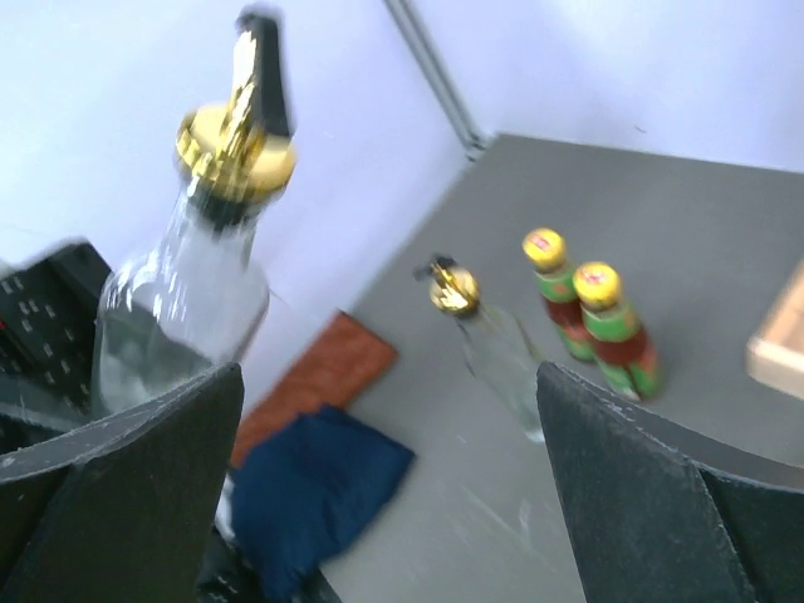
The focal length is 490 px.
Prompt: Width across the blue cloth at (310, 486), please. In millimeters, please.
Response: 215 millimeters.

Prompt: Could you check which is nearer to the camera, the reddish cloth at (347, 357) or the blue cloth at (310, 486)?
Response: The blue cloth.

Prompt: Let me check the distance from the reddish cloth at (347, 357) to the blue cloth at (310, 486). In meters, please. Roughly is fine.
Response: 0.21 meters.

